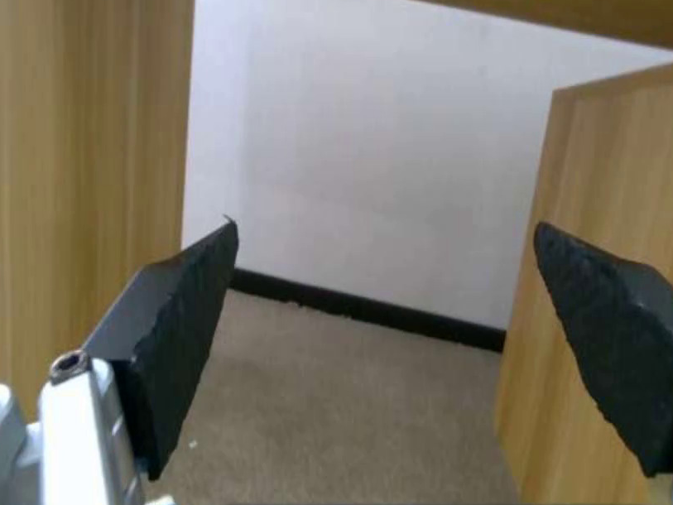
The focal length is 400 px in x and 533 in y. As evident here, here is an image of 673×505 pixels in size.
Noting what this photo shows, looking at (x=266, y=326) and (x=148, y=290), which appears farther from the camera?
(x=266, y=326)

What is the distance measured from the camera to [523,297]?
0.678 meters

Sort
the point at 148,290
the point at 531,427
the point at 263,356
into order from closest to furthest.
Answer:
1. the point at 148,290
2. the point at 531,427
3. the point at 263,356

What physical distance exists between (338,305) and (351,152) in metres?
0.302

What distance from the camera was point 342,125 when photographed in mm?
1012

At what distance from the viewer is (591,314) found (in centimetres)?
9.8

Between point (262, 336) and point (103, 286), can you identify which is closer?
point (103, 286)

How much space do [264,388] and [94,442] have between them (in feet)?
2.304

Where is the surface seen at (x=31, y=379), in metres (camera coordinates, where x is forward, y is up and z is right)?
(0.539, -0.123, -0.393)

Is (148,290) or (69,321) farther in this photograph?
(69,321)

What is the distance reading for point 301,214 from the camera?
1.066m

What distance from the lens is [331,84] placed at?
997mm

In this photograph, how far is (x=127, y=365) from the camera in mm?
77

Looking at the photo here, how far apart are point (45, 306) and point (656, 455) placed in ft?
2.104

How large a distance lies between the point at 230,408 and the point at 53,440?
659 mm

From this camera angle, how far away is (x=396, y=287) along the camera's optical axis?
106.5cm

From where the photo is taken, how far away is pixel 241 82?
102.6 centimetres

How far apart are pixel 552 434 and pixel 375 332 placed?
52.2 cm

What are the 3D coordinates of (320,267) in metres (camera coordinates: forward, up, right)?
(1.084, -0.030, -0.040)

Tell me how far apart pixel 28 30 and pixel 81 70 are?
83 mm

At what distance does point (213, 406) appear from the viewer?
2.243 ft

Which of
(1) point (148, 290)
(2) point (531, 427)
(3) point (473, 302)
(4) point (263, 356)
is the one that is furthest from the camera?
(3) point (473, 302)

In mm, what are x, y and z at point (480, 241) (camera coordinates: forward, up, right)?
(1016, 22, 370)
